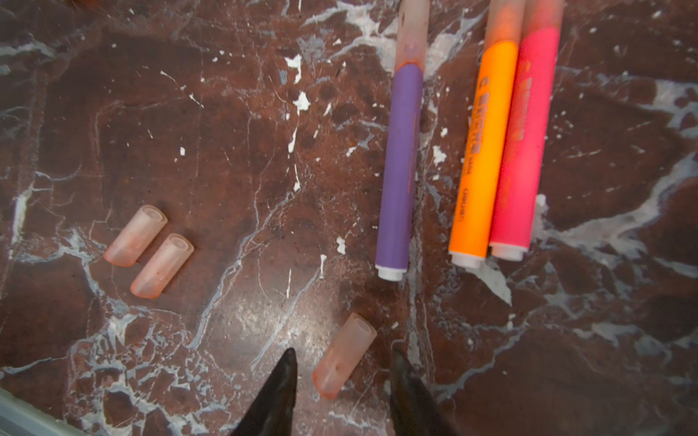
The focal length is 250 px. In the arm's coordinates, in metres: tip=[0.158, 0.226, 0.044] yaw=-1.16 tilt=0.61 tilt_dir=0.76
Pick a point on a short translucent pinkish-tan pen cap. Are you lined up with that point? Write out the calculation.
Short translucent pinkish-tan pen cap: at (352, 341)
Where the gripper would land, going straight down: (350, 335)
Error right in the picture ≈ 0.001 m
Error up in the picture ≈ -0.003 m
Picture right, in the arm's axes = (cos(yaw), sin(yaw)) = (cos(-1.16), sin(-1.16)) = (0.399, -0.917)
Picture up, in the arm's axes = (-sin(yaw), cos(yaw)) = (0.917, 0.399)
Move = error right × picture right + error up × picture up = 0.001 × (0.399, -0.917) + (-0.003) × (0.917, 0.399) = (-0.002, -0.002) m
Goal = tip + move = (0.158, 0.226) + (-0.002, -0.002) = (0.156, 0.224) m
Length of the move = √((-0.002)² + (-0.002)²) = 0.003 m
Lined up (within 0.02 m)? 0.003 < 0.02, so yes
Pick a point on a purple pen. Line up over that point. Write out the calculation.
Purple pen: at (413, 15)
Where the gripper would land, going straight down: (350, 335)
Error right in the picture ≈ 0.034 m
Error up in the picture ≈ 0.149 m
Picture right, in the arm's axes = (cos(yaw), sin(yaw)) = (cos(-1.16), sin(-1.16)) = (0.399, -0.917)
Picture up, in the arm's axes = (-sin(yaw), cos(yaw)) = (0.917, 0.399)
Move = error right × picture right + error up × picture up = 0.034 × (0.399, -0.917) + 0.149 × (0.917, 0.399) = (0.150, 0.028) m
Goal = tip + move = (0.158, 0.226) + (0.150, 0.028) = (0.308, 0.254) m
Length of the move = √(0.150² + 0.028²) = 0.153 m
Lined up before the move (within 0.02 m)? 0.153 ≥ 0.02, so no
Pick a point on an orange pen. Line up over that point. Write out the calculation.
Orange pen: at (488, 120)
Where the gripper would land, going straight down: (350, 335)
Error right in the picture ≈ 0.066 m
Error up in the picture ≈ 0.093 m
Picture right, in the arm's axes = (cos(yaw), sin(yaw)) = (cos(-1.16), sin(-1.16)) = (0.399, -0.917)
Picture up, in the arm's axes = (-sin(yaw), cos(yaw)) = (0.917, 0.399)
Move = error right × picture right + error up × picture up = 0.066 × (0.399, -0.917) + 0.093 × (0.917, 0.399) = (0.112, -0.023) m
Goal = tip + move = (0.158, 0.226) + (0.112, -0.023) = (0.270, 0.203) m
Length of the move = √(0.112² + (-0.023)²) = 0.114 m
Lined up before the move (within 0.02 m)? 0.114 ≥ 0.02, so no
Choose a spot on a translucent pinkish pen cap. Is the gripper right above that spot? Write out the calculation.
Translucent pinkish pen cap: at (149, 220)
Where the gripper would land, going straight down: (350, 335)
Error right in the picture ≈ -0.120 m
Error up in the picture ≈ 0.055 m
Picture right, in the arm's axes = (cos(yaw), sin(yaw)) = (cos(-1.16), sin(-1.16)) = (0.399, -0.917)
Picture up, in the arm's axes = (-sin(yaw), cos(yaw)) = (0.917, 0.399)
Move = error right × picture right + error up × picture up = -0.120 × (0.399, -0.917) + 0.055 × (0.917, 0.399) = (0.003, 0.132) m
Goal = tip + move = (0.158, 0.226) + (0.003, 0.132) = (0.161, 0.358) m
Length of the move = √(0.003² + 0.132²) = 0.132 m
Lined up (within 0.02 m)? 0.132 ≥ 0.02, so no
